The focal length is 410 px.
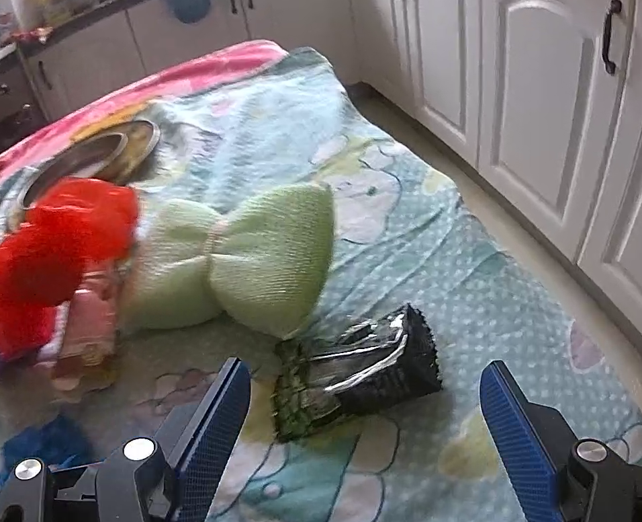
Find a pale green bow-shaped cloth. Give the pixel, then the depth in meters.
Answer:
(248, 259), 0.195 meters

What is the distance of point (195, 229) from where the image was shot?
219mm

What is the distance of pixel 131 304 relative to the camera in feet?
0.704

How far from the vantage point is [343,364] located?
16.8 centimetres

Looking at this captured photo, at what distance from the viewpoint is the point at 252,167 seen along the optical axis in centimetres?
33.1

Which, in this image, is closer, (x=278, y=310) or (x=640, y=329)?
(x=278, y=310)

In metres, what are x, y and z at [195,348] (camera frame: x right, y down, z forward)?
(-0.068, 0.046, 0.211)

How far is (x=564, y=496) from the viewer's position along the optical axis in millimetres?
63

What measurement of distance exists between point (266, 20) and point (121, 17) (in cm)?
55.6

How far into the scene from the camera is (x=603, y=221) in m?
0.634

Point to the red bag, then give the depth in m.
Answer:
(50, 253), 0.187 m

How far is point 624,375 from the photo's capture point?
2.071 ft

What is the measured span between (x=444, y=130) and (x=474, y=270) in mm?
1052

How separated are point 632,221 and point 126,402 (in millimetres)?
749

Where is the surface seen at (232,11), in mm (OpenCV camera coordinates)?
(-348, -909, 1296)

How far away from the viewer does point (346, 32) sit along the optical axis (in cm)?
146.9

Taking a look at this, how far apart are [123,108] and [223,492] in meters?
0.600

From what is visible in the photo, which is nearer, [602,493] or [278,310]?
[602,493]
